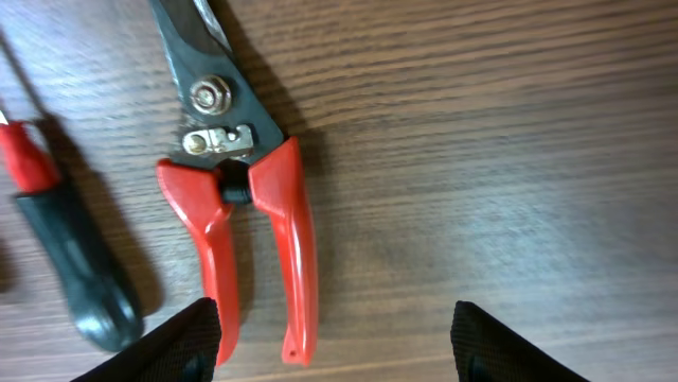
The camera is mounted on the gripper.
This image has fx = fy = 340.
Exercise: find the lateral displacement from the fingertips to the screwdriver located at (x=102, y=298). (in centimetres) Count right as positive.
-9.1
How much further along its pointing direction must the tool tip go to reach the level of the screwdriver, in centimetres?
3.1
